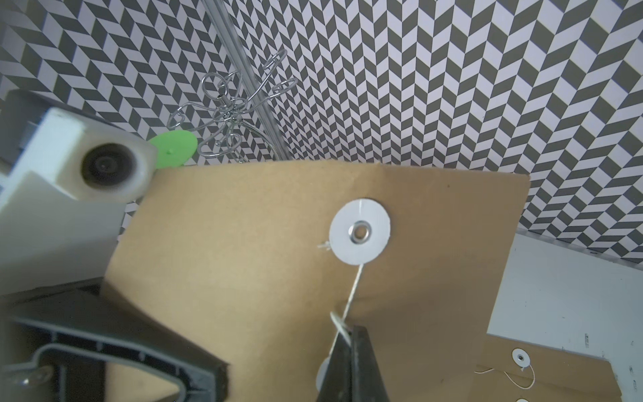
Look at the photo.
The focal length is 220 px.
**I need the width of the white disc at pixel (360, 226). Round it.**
2 centimeters

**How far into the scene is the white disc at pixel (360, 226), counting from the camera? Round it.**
8 centimeters

